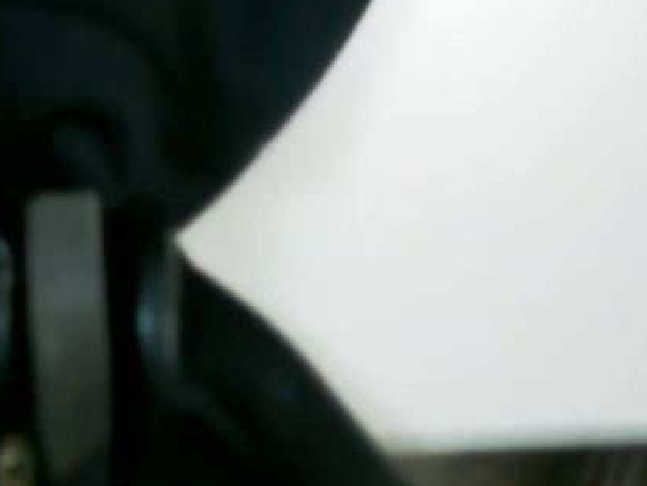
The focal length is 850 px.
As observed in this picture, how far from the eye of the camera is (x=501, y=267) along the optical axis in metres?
0.162

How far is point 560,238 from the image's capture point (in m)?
0.165

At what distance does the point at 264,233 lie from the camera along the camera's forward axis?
0.468 feet

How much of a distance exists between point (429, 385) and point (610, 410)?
0.038m

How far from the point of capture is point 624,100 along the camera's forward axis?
0.539 ft

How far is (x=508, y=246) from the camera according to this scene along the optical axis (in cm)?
16.2

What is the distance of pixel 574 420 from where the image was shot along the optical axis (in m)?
0.174

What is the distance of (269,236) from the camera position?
143mm

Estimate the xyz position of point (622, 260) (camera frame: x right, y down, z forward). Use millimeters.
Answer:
(51, 4, 171)

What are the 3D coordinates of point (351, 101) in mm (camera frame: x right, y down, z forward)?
(3, -23, 146)

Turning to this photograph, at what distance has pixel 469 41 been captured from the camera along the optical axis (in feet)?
0.499

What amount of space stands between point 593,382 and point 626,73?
0.055m

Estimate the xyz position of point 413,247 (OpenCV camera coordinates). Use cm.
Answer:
(1.4, 0.1, 15.5)

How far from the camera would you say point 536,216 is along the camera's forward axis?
0.163m
